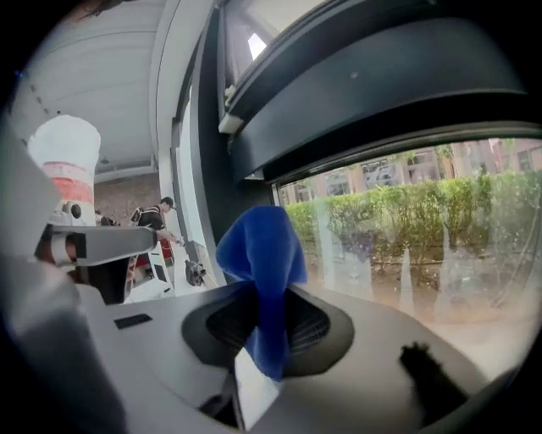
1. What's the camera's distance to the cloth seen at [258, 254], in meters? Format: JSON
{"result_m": 0.095}
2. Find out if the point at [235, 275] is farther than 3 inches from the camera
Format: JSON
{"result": true}
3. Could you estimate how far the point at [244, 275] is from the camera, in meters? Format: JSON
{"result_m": 0.107}
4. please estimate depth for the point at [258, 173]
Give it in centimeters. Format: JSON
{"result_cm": 20.1}
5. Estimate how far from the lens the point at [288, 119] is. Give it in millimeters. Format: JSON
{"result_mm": 92}
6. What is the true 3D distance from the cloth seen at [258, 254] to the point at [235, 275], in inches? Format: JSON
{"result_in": 1.5}
